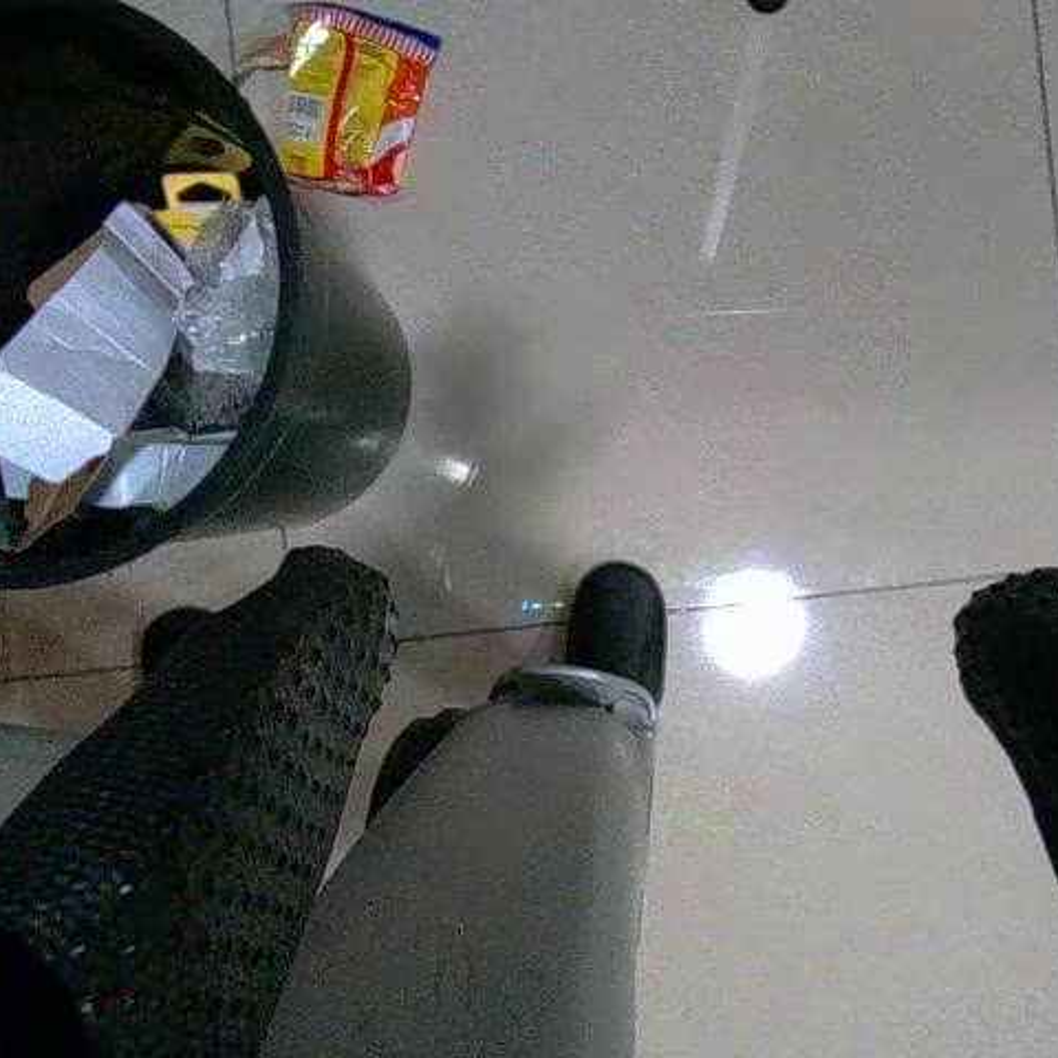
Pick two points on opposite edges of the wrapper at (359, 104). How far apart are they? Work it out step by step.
Real span ≈ 8.6 cm
Edges: (286, 83), (417, 122)
Span in pixels = √((417 − 286)² + (122 − 83)²) = 137 px
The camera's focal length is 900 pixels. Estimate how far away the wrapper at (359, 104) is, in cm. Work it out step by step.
Depth = focal length × real span ÷ span in pixels = 900 × 8.6 ÷ 137 = 56.5 cm
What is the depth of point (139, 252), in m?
0.47
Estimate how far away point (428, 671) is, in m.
0.63
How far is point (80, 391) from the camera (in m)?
0.41
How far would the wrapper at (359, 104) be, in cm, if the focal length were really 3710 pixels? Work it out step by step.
Depth = focal length × real span ÷ span in pixels = 3710 × 8.6 ÷ 137 = 232.9 cm
